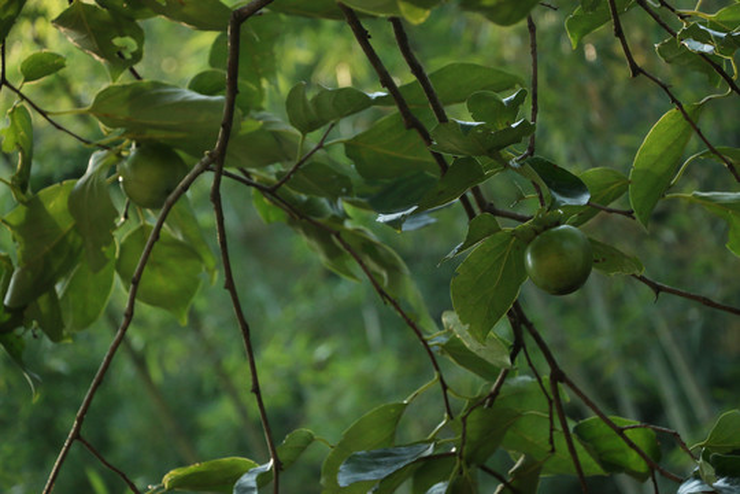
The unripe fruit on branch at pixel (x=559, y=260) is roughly 41 mm across.
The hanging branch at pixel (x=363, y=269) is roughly 6 mm across.
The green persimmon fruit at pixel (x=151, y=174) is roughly 49 mm across.
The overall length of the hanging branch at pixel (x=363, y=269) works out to 255 mm.
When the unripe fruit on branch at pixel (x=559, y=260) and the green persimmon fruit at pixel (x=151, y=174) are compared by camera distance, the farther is the green persimmon fruit.
